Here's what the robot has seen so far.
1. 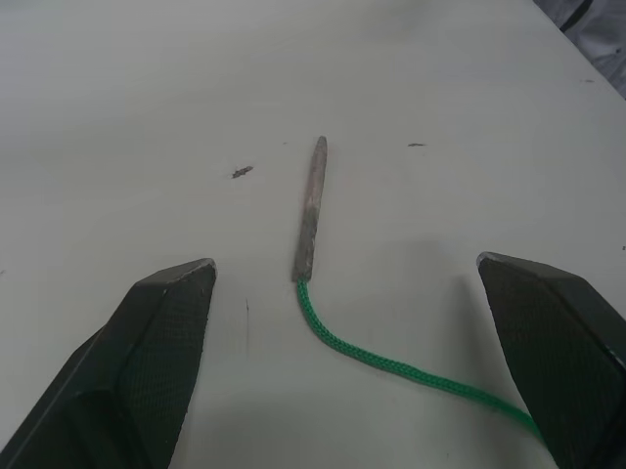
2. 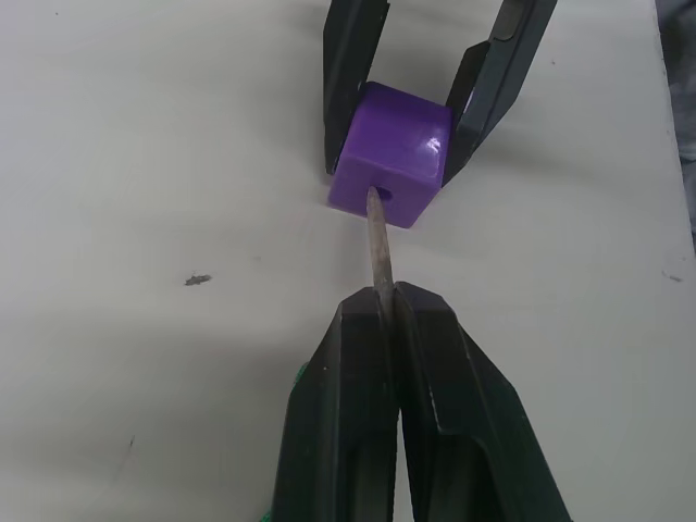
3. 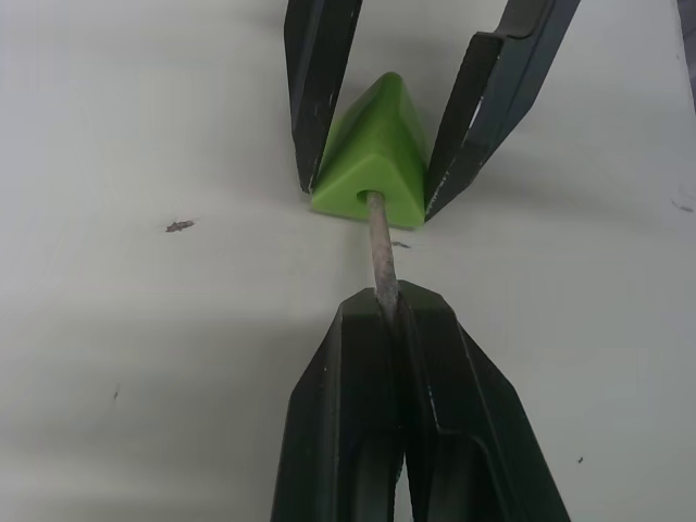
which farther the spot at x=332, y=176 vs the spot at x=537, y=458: The spot at x=332, y=176
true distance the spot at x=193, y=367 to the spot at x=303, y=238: 0.046 meters
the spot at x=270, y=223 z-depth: 0.127 meters
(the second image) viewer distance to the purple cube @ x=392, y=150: 0.123 meters
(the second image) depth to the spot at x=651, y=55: 0.198 meters
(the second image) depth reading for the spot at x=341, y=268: 0.135 meters
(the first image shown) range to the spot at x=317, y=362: 0.093 meters
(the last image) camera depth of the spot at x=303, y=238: 0.126 meters
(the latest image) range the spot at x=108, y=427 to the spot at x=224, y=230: 0.058 meters
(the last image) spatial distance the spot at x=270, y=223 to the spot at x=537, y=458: 0.093 meters
